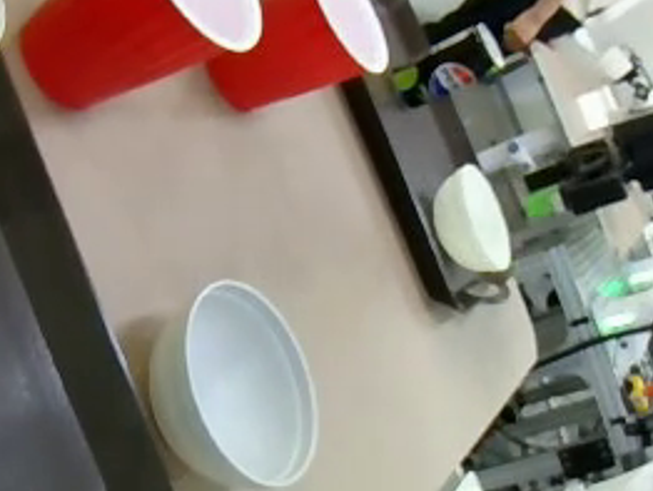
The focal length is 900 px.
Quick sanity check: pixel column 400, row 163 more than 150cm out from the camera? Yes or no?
no
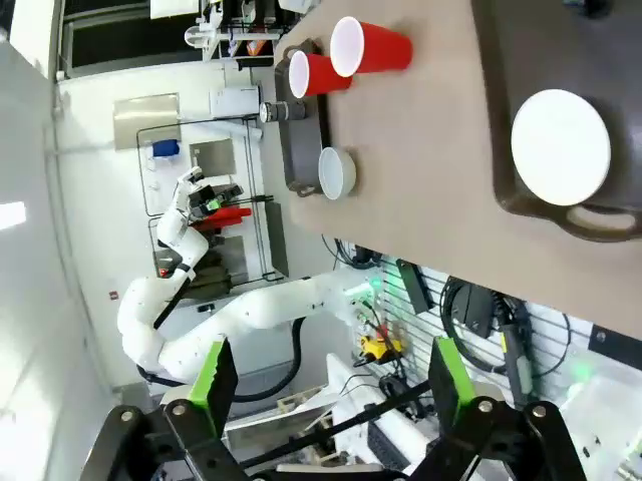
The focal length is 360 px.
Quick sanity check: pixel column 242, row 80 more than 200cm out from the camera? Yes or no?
yes
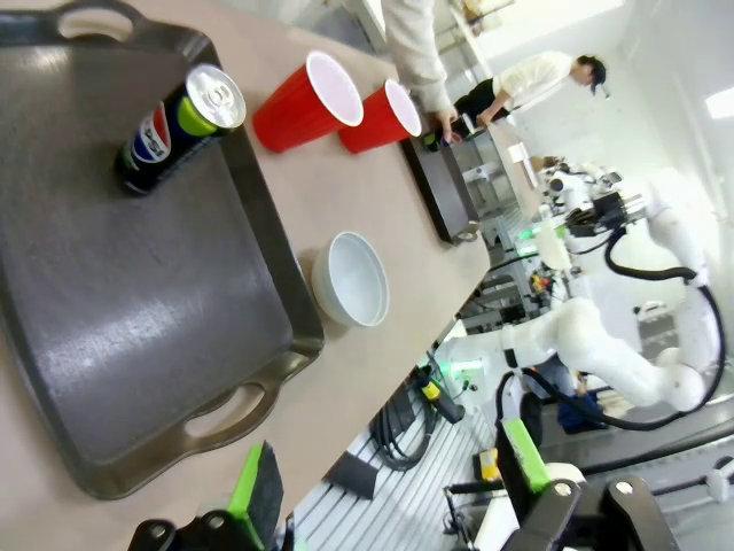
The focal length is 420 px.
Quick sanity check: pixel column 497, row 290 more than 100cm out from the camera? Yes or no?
yes
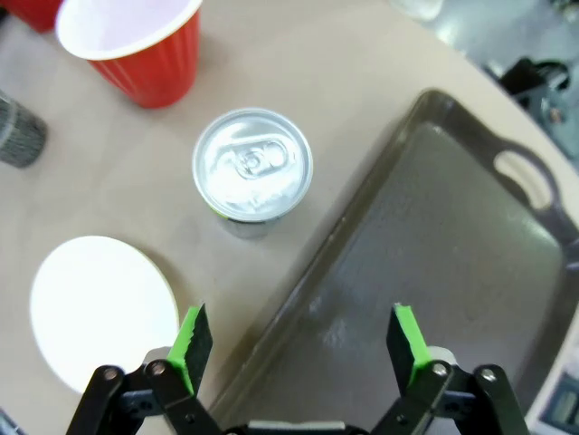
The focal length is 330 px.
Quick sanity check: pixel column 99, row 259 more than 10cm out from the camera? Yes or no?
yes
